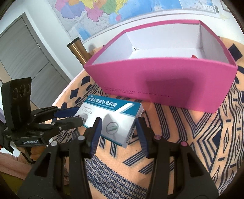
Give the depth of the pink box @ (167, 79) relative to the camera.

About 116 millimeters.

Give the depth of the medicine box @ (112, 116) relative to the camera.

About 132 millimeters.

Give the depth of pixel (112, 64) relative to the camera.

About 148 millimeters.

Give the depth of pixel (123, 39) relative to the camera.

About 305 millimeters.

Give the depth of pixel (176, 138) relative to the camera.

About 117 millimeters.

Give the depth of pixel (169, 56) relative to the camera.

About 244 millimeters.

